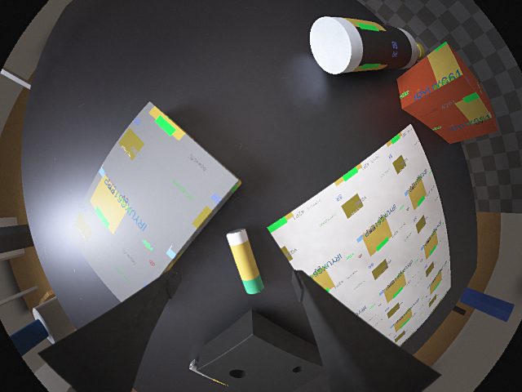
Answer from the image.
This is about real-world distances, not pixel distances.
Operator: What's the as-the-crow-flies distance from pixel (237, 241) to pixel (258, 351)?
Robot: Approx. 0.091 m
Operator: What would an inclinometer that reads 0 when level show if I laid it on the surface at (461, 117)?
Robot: Approx. 90 deg
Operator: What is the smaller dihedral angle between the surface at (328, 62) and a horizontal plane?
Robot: Approx. 90 deg
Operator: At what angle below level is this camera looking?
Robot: Approx. 86 deg
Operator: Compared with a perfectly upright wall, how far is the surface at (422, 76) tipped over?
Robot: Approx. 0 deg
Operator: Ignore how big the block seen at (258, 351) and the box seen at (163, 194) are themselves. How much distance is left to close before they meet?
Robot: Approx. 0.074 m
